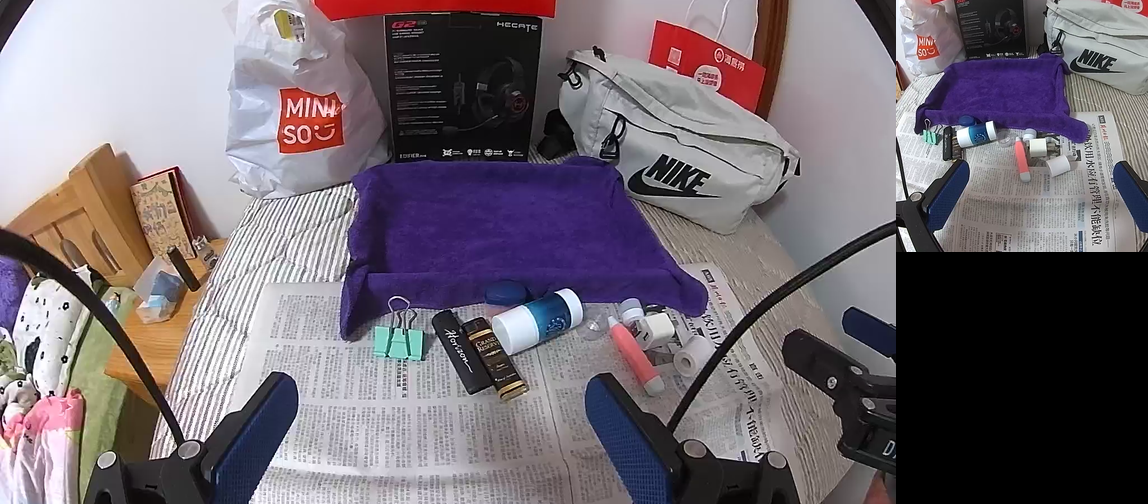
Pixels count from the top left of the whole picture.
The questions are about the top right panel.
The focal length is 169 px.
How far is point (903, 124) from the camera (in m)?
0.338
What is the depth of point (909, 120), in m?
0.349
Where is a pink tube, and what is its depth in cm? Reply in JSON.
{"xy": [1022, 163], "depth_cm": 27.1}
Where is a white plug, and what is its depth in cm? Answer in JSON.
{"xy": [1038, 147], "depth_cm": 27.6}
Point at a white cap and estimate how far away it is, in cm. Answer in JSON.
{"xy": [1058, 165], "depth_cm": 25.2}
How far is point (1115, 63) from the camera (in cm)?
35.6
